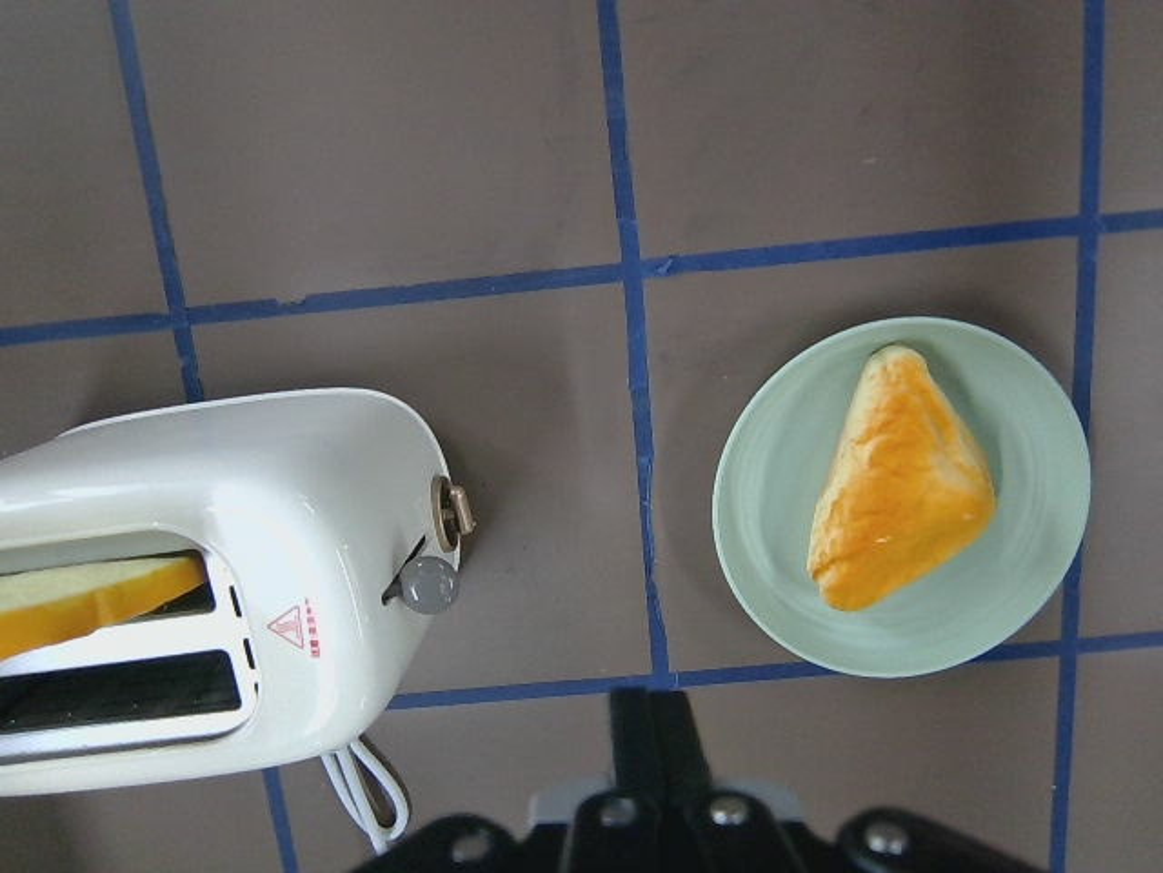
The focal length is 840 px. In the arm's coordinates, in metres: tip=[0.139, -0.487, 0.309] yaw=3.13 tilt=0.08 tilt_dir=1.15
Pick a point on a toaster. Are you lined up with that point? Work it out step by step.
Toaster: pixel (300, 495)
Where the gripper would land: (625, 449)
Error right in the image: about -0.125 m
Error up in the image: about 0.012 m (measured in the arm's xy plane; from this camera angle, the point appears below the landing spot)
Image right, in the arm's axes = (cos(yaw), sin(yaw)) = (cos(3.13), sin(3.13)) = (-1.000, 0.012)
Image up, in the arm's axes = (-sin(yaw), cos(yaw)) = (-0.012, -1.000)
Move = error right * image right + error up * image up = -0.125 * (-1.000, 0.012) + 0.012 * (-0.012, -1.000) = (0.125, -0.013) m
Goal = tip + move = (0.139, -0.487) + (0.125, -0.013) = (0.264, -0.500) m
Length of the move = sqrt(0.125^2 + (-0.013)^2) = 0.126 m
Lined up (within 0.02 m)? 0.126 >= 0.02, so no
